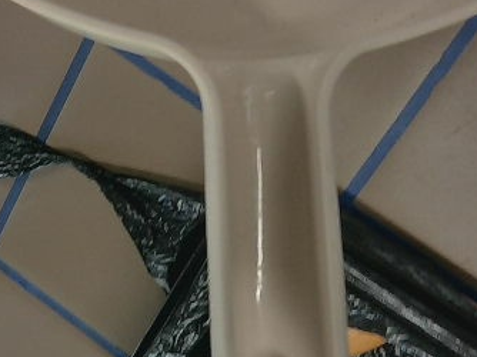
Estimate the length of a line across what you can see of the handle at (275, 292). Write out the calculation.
True span ≈ 3.0 cm
Edges: (210, 296), (344, 288)
Span in the image = √((344 - 210)² + (296 - 288)²) = 134 px
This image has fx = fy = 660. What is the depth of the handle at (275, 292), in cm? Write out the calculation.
Distance from the camera = focal length × true span / span in the image = 660 × 3.0 / 134 = 14.8 cm
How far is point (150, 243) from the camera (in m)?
0.54
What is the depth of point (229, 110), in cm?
15.5
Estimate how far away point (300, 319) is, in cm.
14.5
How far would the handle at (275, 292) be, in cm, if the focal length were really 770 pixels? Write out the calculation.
Distance from the camera = focal length × true span / span in the image = 770 × 3.0 / 134 = 17.2 cm
